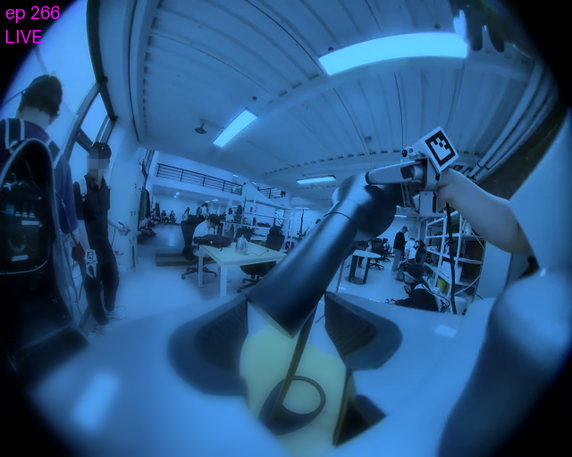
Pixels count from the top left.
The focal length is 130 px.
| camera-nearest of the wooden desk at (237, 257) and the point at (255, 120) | wooden desk at (237, 257) |
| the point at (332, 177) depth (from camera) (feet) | 10 |
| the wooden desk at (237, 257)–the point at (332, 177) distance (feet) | 10 |
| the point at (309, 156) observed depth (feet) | 10 |
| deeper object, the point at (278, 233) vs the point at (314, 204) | point at (314, 204) |
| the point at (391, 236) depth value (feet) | 16 |
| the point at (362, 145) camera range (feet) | 7 |
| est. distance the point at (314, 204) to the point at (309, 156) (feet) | 8 |
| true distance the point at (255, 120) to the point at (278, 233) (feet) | 6 |
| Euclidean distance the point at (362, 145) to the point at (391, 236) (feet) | 15 |
